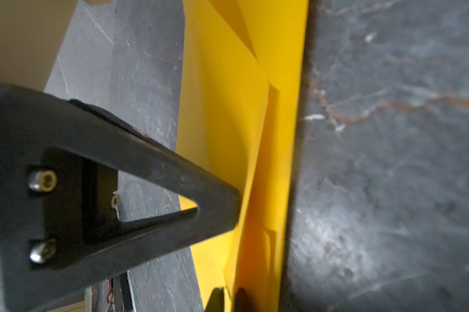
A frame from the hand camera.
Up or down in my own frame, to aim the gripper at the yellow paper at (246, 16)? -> Up
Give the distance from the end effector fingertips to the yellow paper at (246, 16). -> Roughly 4.3 inches
